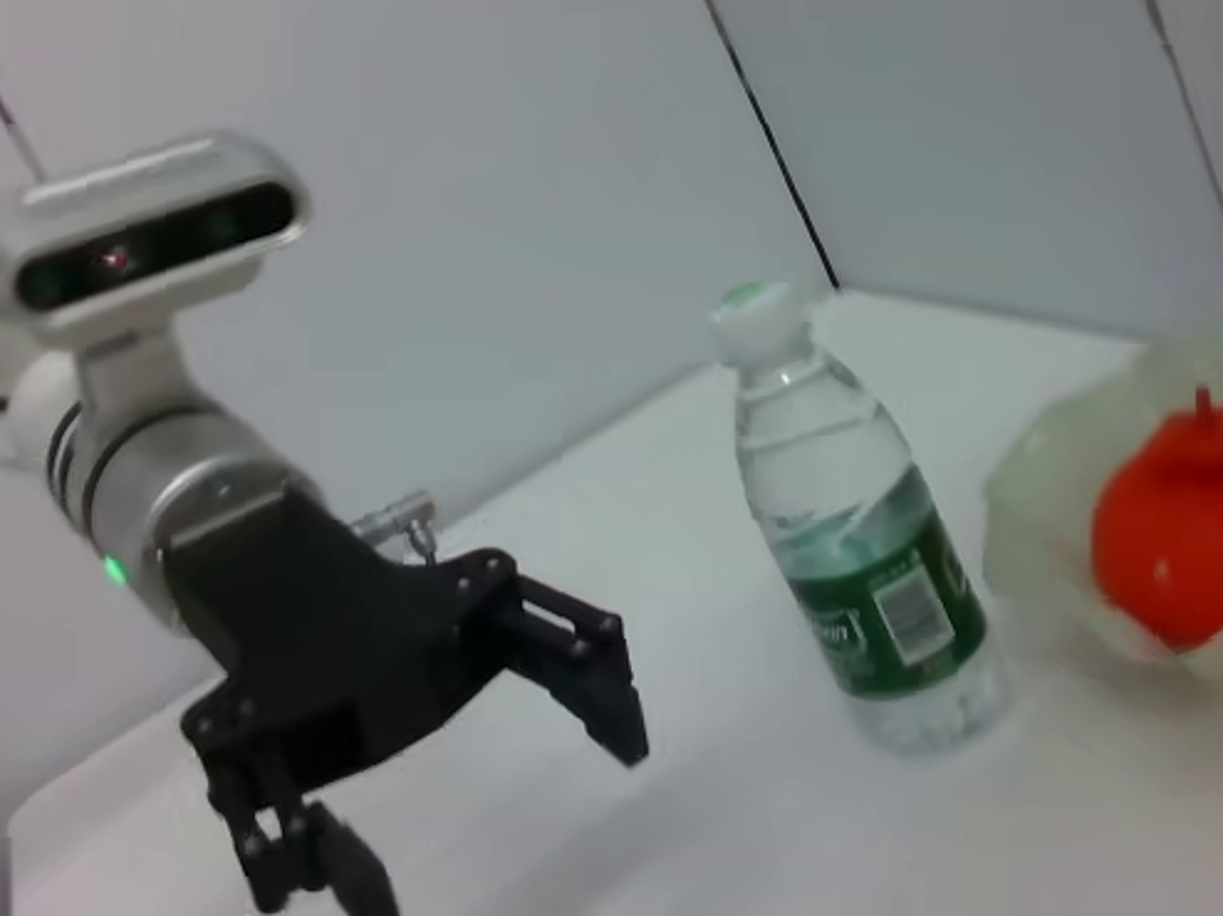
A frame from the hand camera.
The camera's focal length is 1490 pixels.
A grasp on the white cap requires a jaw opening of about 0.03 metres.
Physically, the bottle is about 0.18 metres in length.
The real width of the bottle is roughly 0.06 metres.
The bottle @ (838, 493) lies at a distance from the white cap @ (761, 320) of about 0.07 metres.
